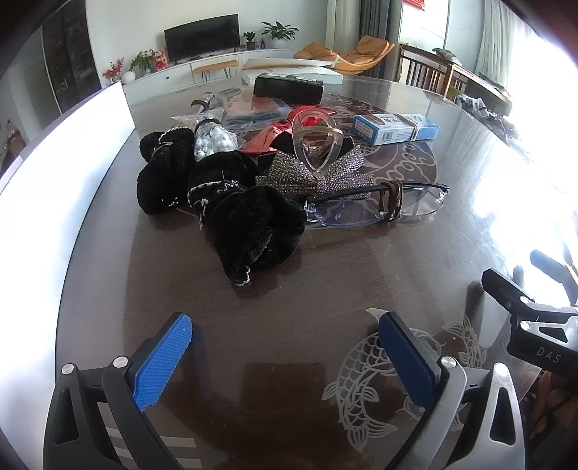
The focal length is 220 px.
The black velvet scrunchies located at (249, 231) appears at a camera distance of 10.6cm.
The z-distance from the camera to the spot at pixel (463, 247) is 14.1cm.
The spot at pixel (153, 189) lies at roughly 14.4cm from the camera.
In camera coordinates, the spot at pixel (140, 261) has a depth of 13.7cm.
The vector from the spot at pixel (261, 306) to the black velvet scrunchies located at (249, 231) has a length of 4.3cm.
